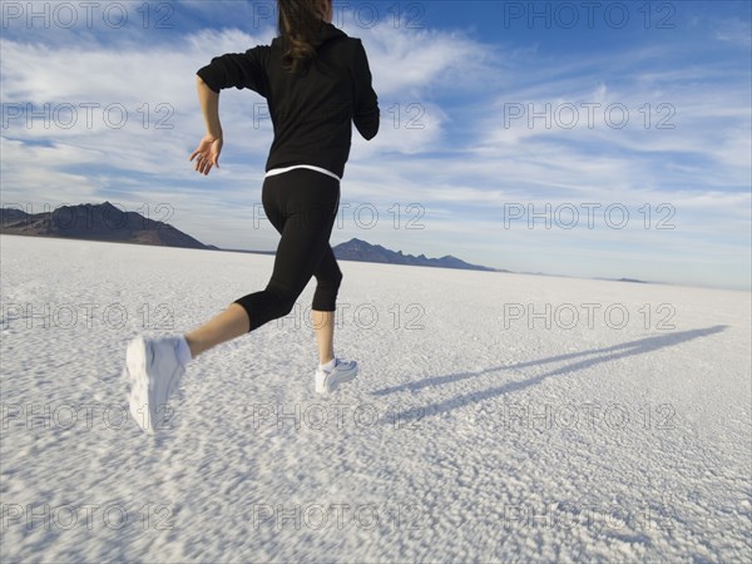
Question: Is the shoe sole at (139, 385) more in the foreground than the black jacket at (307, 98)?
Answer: yes

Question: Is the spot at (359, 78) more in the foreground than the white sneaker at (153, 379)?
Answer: no

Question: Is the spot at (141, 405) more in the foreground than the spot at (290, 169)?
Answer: yes

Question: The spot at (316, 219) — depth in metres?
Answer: 1.6m

